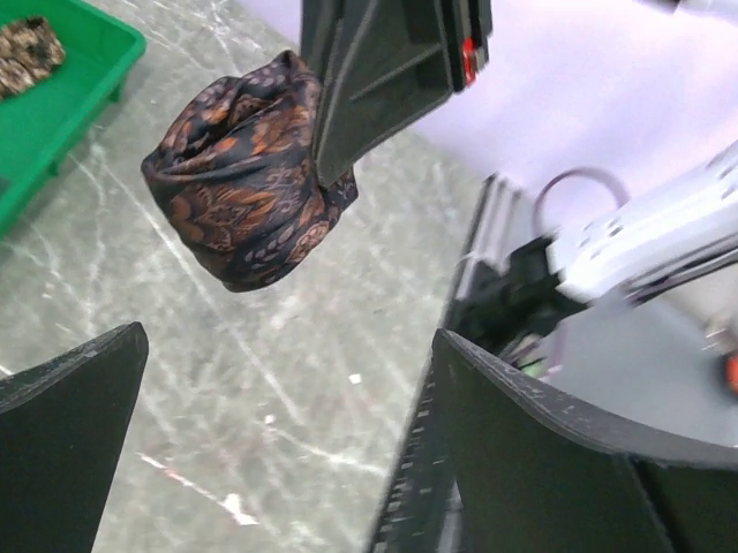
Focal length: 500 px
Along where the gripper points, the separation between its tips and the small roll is 43 millimetres.
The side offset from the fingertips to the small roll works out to 15 millimetres left.
